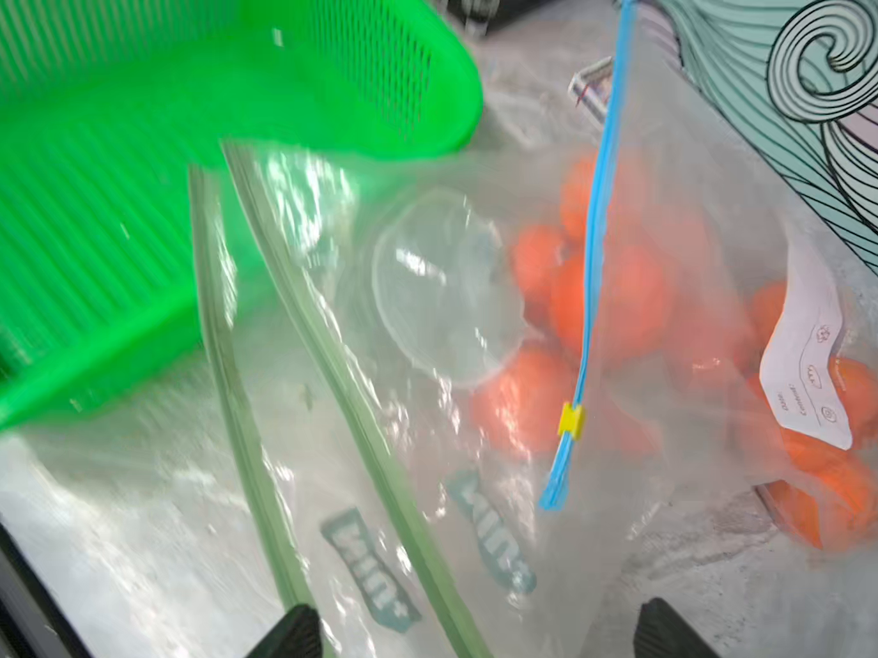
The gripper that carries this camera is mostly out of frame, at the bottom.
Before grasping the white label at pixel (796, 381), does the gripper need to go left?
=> nope
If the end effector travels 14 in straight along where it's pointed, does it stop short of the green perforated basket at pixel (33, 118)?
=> nope
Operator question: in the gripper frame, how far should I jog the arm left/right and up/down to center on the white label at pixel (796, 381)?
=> Aligning the claw with the white label at pixel (796, 381) in the gripper's own frame takes 7.8 in to the right and 1.2 in down.
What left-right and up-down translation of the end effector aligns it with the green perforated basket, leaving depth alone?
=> In the plane normal to the approach direction, the tool must move to align with the green perforated basket by 12.4 in to the left and 4.2 in up.
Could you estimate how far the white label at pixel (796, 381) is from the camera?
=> The white label at pixel (796, 381) sits 10.4 in from the camera.
